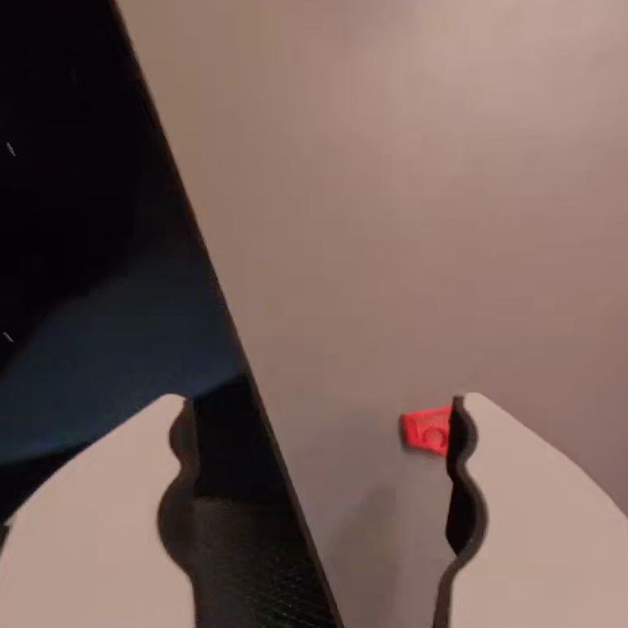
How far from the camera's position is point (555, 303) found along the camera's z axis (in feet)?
0.581

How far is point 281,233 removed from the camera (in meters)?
0.173

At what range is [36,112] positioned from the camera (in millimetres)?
248

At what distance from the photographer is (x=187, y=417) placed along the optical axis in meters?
0.118

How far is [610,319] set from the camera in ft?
0.583

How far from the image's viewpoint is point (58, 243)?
0.893 feet

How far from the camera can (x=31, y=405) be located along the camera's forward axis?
30.5 cm
